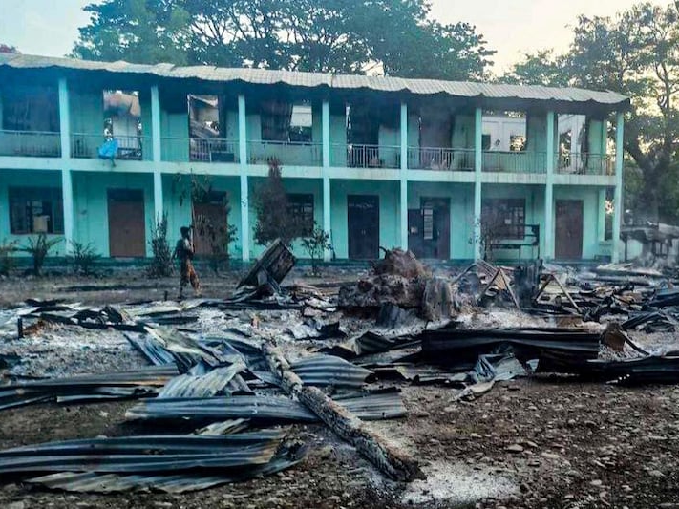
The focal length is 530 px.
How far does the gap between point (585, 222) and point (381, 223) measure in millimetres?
8275

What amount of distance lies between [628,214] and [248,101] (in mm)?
19799

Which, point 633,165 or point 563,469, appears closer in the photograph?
point 563,469

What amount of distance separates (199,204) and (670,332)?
1522 centimetres

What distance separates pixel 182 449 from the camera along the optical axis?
10.2ft

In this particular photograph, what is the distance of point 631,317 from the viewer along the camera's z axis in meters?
8.16

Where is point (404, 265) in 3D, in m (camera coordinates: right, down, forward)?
(1.14, 0.20, 9.27)

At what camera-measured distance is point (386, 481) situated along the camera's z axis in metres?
2.85

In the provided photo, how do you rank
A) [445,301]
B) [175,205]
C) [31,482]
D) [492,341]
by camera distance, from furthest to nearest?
[175,205] > [445,301] > [492,341] > [31,482]

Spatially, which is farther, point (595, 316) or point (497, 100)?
point (497, 100)

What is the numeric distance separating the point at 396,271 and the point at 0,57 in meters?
14.4

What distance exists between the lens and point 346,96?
18.5m

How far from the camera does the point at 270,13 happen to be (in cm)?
2526

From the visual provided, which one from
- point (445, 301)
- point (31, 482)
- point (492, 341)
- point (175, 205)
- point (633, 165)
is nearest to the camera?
point (31, 482)

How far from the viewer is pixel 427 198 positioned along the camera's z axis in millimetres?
20345

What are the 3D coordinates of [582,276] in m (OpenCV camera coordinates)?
(6.95, 0.63, 14.99)

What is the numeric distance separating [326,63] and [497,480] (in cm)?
2557

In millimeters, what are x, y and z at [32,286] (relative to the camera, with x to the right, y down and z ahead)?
(-7338, 755, 12937)

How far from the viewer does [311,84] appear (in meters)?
17.1

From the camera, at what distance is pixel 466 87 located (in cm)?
1870

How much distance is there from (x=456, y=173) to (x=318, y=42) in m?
11.5

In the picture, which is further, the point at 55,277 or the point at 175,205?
the point at 175,205

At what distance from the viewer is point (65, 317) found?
7.78 meters
